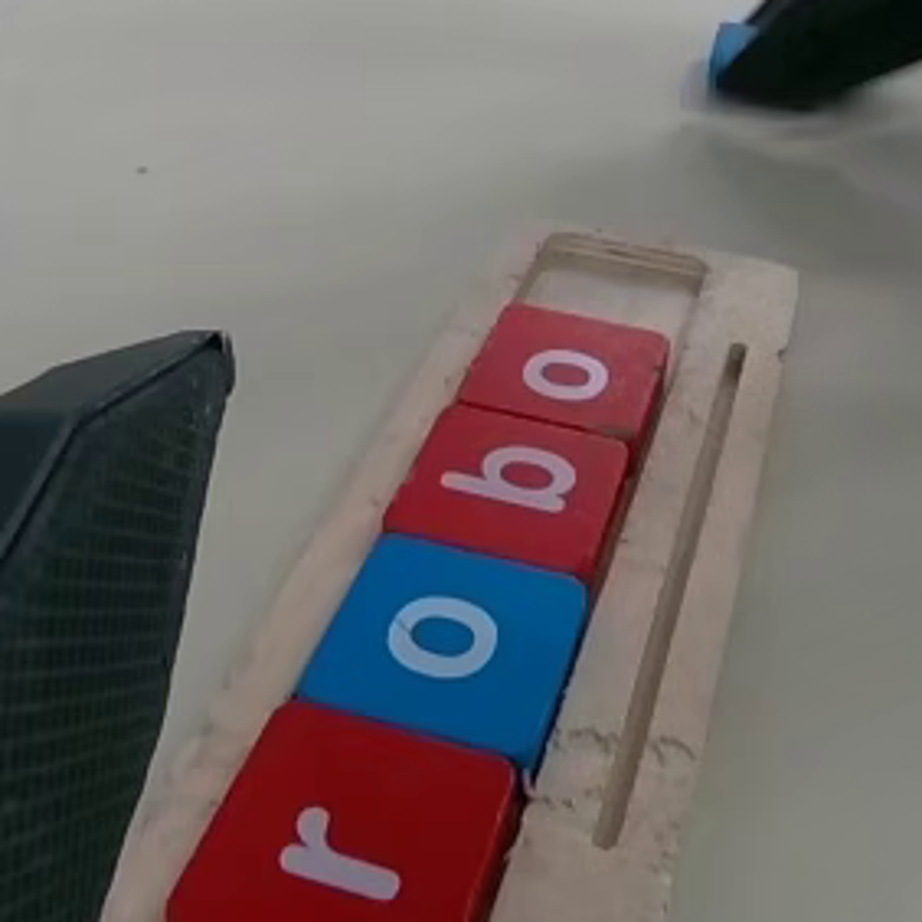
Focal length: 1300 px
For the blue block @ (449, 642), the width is 3 cm.
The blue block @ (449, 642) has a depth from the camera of 17 cm.
